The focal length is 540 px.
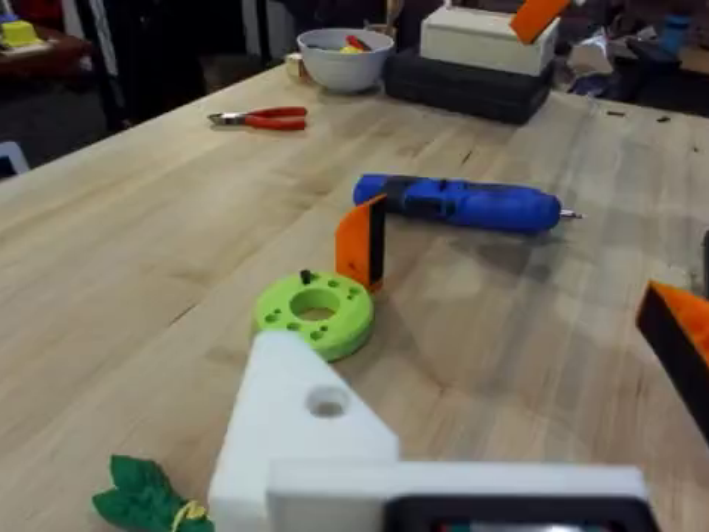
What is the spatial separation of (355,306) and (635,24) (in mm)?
1651

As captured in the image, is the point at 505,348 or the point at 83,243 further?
the point at 83,243

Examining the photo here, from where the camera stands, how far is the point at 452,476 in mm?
106

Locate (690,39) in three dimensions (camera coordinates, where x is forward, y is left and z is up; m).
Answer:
(1.552, -1.010, 0.681)

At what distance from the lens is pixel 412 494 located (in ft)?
0.340

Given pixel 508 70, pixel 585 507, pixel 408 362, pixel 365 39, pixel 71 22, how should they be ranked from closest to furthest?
pixel 585 507, pixel 408 362, pixel 508 70, pixel 365 39, pixel 71 22

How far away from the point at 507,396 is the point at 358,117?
0.530 metres

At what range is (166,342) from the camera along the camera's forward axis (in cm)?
40.9

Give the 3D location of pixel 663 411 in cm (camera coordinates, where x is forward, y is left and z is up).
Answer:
(35.1, -21.1, -9.9)

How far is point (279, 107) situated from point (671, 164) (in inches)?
21.54

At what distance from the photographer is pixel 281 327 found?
39.0 centimetres

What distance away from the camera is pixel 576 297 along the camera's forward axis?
0.449 m

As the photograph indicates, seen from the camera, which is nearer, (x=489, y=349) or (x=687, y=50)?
(x=489, y=349)

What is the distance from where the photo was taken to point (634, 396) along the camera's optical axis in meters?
0.362

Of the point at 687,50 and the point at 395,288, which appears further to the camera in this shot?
the point at 687,50

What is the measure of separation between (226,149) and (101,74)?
239.3 cm

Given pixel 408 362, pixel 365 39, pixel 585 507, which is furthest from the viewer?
pixel 365 39

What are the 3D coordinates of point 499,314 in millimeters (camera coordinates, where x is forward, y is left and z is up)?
(434, -120, -40)

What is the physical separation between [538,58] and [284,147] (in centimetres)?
38.0

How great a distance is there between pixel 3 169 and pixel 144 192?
3.480 ft

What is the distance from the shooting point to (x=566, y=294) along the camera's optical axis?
1.487 ft

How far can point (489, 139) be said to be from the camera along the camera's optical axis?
2.368 feet

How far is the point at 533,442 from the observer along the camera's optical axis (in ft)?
1.095
